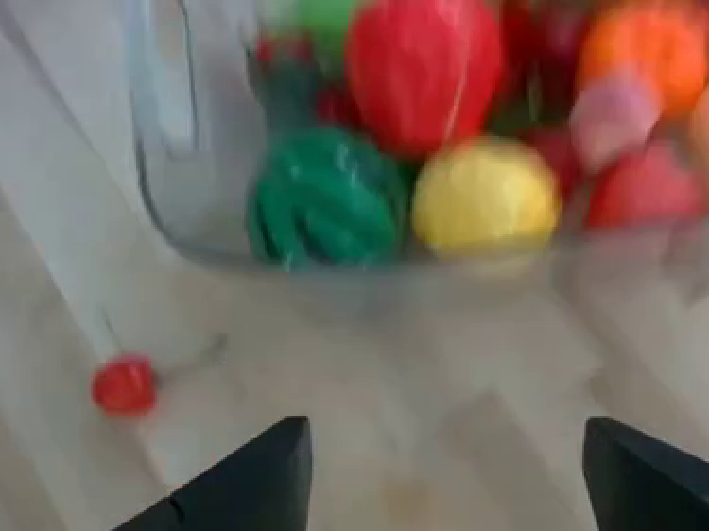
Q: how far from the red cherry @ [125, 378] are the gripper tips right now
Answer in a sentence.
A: The Euclidean distance from the gripper fingertips to the red cherry @ [125, 378] is 18.2 centimetres.
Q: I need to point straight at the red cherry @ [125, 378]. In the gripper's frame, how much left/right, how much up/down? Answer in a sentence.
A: The alignment correction needed for the red cherry @ [125, 378] in the gripper frame is 12.3 centimetres left and 4.4 centimetres down.
